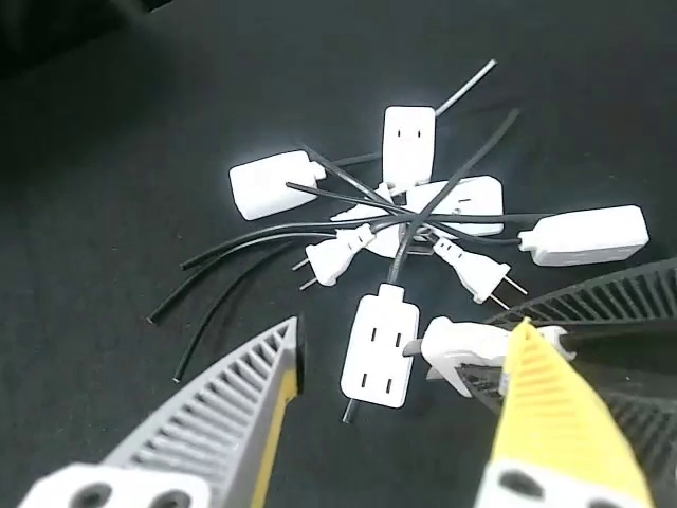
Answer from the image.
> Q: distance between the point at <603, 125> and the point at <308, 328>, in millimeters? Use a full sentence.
The actual distance between the point at <603, 125> and the point at <308, 328> is close to 218 millimetres.
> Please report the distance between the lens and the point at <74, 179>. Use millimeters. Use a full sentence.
Relative to the camera, the point at <74, 179> sits at a depth of 328 millimetres.
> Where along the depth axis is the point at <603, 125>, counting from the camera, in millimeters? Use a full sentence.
The point at <603, 125> has a depth from the camera of 296 millimetres.
